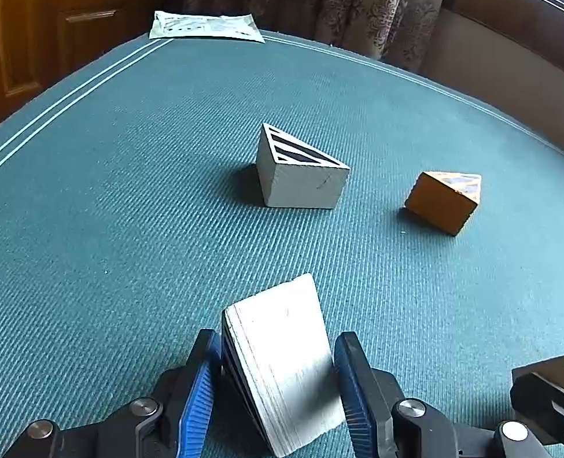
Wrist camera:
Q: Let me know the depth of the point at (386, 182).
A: 235mm
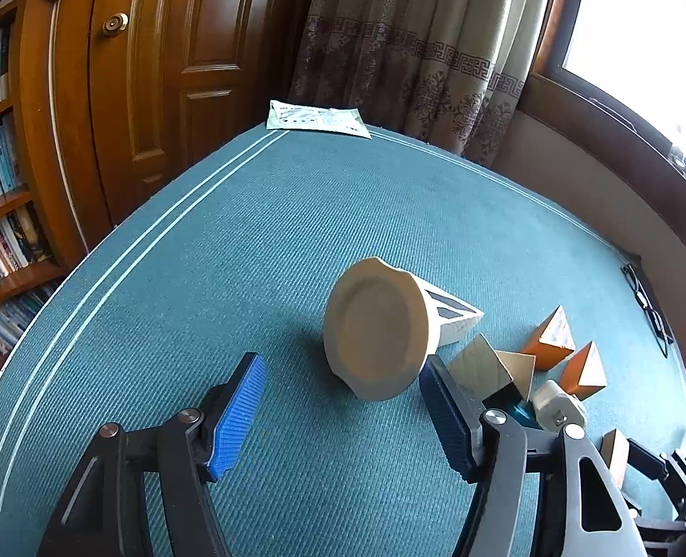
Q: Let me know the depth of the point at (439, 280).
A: 208mm
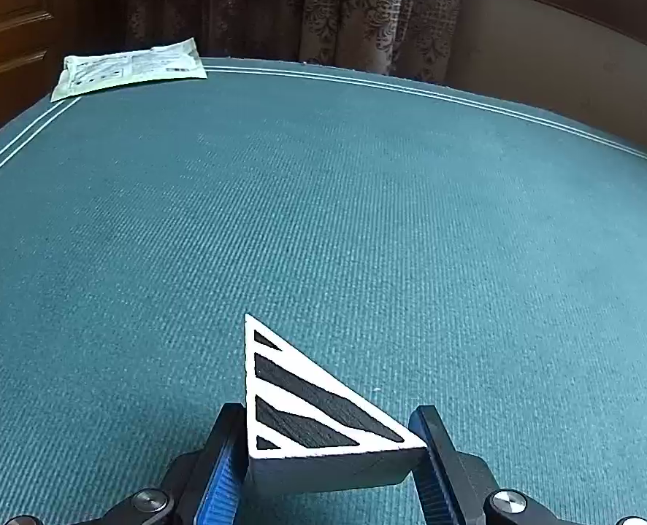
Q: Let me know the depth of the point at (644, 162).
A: 380mm
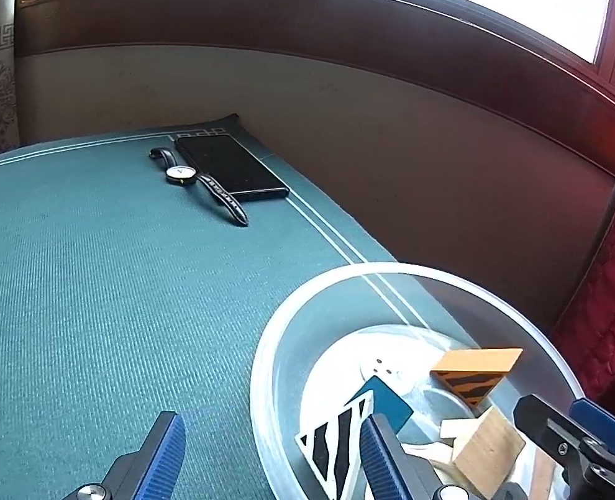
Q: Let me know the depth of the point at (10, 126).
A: 532mm
